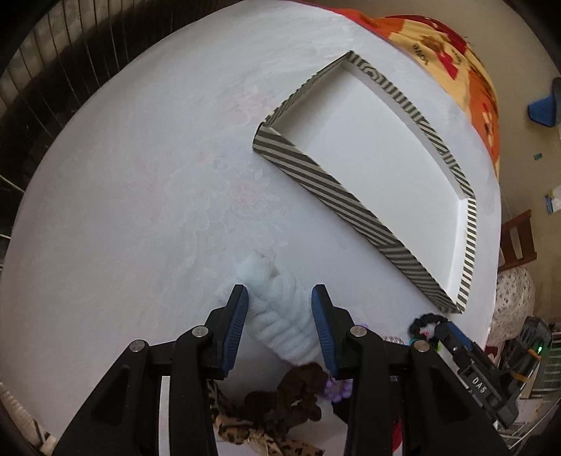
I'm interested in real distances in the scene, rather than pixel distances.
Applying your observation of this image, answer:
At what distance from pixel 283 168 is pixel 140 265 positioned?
0.438ft

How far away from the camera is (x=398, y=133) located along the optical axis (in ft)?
0.826

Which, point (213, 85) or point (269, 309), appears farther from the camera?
point (213, 85)

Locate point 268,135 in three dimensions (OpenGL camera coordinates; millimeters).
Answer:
(-8, 73, -146)

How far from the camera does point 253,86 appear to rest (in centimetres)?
18.3

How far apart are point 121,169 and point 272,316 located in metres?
0.159

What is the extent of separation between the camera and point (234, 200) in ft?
0.522

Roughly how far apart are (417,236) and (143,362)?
0.922 ft

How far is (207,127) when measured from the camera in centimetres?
16.0

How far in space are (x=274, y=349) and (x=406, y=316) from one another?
0.164 m

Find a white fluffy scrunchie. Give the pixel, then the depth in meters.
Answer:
[281, 316], 0.138 meters

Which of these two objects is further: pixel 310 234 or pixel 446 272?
pixel 446 272

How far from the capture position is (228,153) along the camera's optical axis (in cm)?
16.3

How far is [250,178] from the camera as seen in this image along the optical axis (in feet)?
0.544

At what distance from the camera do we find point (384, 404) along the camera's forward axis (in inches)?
1.60

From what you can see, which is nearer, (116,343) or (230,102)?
(116,343)

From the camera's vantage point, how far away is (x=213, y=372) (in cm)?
6.3

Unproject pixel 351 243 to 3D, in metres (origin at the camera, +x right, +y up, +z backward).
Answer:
(0.064, -0.007, -0.189)
